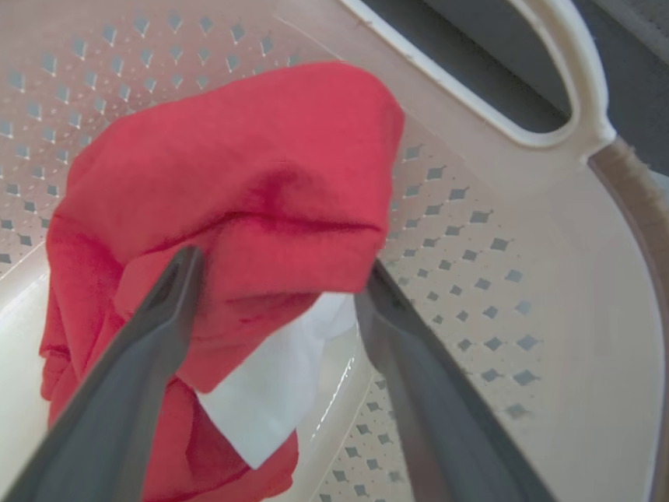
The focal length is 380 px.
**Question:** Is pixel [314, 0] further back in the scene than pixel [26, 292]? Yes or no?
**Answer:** No.

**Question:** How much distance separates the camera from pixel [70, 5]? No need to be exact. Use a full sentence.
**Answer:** The camera is separated from pixel [70, 5] by 113mm.

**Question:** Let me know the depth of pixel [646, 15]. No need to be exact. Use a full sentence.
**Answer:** From the viewpoint of this photo, pixel [646, 15] is 205mm away.

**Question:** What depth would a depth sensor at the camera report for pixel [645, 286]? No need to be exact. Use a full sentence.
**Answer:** Pixel [645, 286] sits 117mm from the camera.

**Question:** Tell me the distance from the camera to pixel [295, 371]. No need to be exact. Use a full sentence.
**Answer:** The image puts pixel [295, 371] at a depth of 132mm.

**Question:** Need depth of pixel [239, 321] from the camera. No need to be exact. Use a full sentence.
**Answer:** Pixel [239, 321] is at a depth of 104mm.

